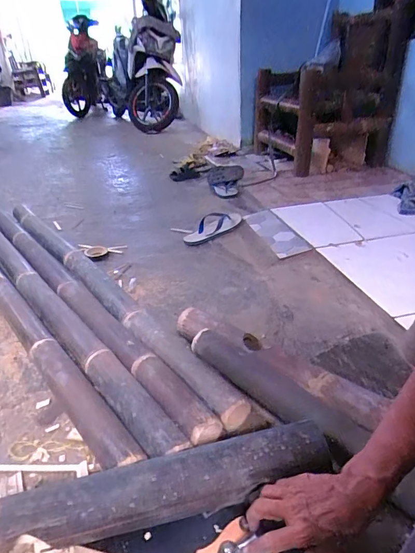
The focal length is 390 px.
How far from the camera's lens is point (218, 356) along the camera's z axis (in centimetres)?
79.1

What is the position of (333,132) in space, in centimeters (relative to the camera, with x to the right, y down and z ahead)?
(65.2, -74.6, 200.6)

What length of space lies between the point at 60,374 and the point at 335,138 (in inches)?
71.12

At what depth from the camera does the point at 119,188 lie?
210.2 cm

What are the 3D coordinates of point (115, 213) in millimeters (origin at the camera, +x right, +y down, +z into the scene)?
(-425, -288, 1793)

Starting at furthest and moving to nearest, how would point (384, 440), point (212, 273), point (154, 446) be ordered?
point (212, 273) > point (154, 446) > point (384, 440)

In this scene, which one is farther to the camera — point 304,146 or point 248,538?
point 304,146

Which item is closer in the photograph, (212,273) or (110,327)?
(110,327)

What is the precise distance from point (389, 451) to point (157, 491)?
311 millimetres

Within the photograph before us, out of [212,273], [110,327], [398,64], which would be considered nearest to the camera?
[110,327]

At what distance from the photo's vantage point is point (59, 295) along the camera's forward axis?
1.09 metres

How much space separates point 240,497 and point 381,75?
2.08m

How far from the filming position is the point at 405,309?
42.62 inches

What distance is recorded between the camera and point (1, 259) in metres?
1.34

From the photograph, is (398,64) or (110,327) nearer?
(110,327)

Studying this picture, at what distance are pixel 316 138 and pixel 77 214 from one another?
124.8 centimetres

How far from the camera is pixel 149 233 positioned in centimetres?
159.2

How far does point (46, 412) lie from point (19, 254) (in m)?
0.71

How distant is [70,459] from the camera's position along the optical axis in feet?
2.32

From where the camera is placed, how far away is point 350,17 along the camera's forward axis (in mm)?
2216

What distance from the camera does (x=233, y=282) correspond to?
1205 millimetres

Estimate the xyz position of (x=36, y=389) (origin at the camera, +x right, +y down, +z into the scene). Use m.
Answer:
(-0.378, 0.249, 0.859)

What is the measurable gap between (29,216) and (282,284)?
3.511 ft
